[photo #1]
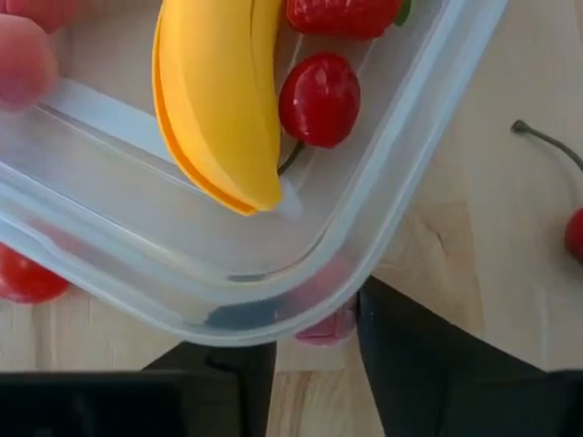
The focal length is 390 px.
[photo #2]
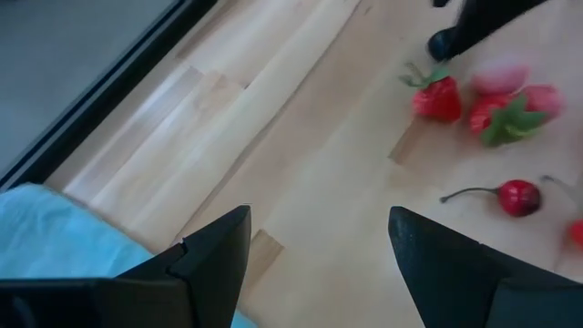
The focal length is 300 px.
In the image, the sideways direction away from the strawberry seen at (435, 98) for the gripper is left.
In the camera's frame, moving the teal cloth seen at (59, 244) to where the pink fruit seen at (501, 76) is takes 13 in right, 5 in up and 1 in back.
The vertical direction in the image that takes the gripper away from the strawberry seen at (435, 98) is down.
